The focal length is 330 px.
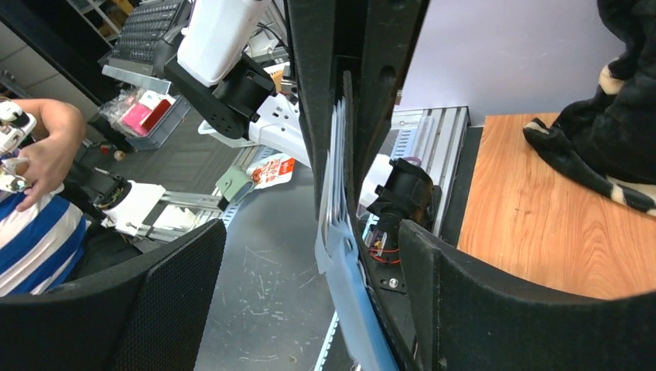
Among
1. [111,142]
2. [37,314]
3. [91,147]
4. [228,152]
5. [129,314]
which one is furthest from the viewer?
[91,147]

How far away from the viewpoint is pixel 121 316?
2.81 inches

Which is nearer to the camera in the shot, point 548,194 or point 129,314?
point 129,314

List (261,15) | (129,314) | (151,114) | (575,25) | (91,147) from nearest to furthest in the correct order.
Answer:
1. (129,314)
2. (261,15)
3. (575,25)
4. (151,114)
5. (91,147)

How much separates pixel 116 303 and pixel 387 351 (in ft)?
0.29

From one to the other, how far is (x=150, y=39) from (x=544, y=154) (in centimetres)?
69.4

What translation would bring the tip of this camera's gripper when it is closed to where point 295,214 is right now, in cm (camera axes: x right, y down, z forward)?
(-5.6, 4.5, 54.4)

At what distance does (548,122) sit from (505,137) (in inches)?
2.73

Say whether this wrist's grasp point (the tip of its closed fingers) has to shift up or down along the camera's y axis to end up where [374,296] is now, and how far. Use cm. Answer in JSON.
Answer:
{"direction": "down", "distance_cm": 2.2}

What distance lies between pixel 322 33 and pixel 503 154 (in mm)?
522

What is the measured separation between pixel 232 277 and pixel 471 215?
0.46 metres

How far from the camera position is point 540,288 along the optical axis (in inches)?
2.85

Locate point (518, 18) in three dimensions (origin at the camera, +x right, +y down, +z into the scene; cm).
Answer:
(30.3, -25.7, 51.5)

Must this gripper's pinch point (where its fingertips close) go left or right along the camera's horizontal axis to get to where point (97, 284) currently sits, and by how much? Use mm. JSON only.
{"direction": "left", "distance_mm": 46}

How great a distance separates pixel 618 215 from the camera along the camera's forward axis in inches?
17.17

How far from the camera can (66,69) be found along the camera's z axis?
3367mm

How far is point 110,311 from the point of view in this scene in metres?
0.07

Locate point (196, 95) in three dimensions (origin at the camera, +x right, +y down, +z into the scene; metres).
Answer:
(-0.161, -0.110, 0.414)

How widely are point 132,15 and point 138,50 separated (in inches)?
6.83

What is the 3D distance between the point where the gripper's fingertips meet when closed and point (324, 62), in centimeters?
7.7

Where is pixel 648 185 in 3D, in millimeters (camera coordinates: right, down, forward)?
(415, 3, 423)

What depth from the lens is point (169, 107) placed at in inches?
135.44

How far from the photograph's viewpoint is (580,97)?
0.57 meters

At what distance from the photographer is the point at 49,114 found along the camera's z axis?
0.86 meters

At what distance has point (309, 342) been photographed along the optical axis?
506 mm

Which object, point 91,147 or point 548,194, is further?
point 91,147

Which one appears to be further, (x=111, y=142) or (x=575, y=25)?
(x=111, y=142)
